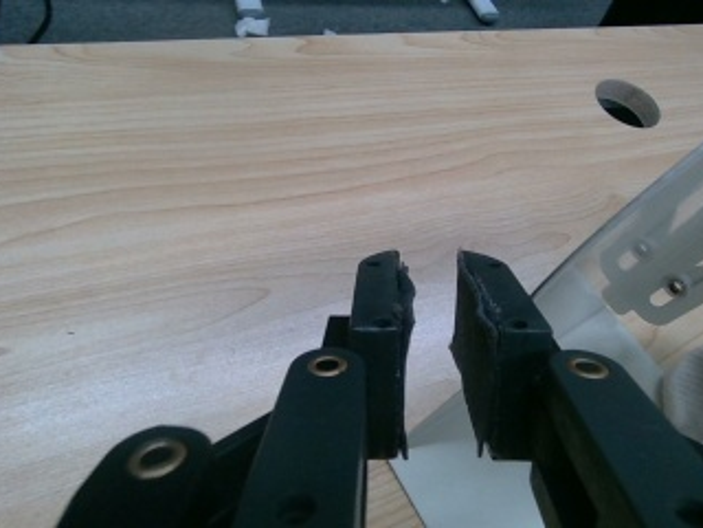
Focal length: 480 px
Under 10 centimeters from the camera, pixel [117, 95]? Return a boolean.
false
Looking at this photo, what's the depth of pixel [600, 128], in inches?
12.1 inches
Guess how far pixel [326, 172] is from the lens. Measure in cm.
25.2 centimeters
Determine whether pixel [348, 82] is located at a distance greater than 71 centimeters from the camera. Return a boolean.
false
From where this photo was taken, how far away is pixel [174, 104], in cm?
26.1 centimeters
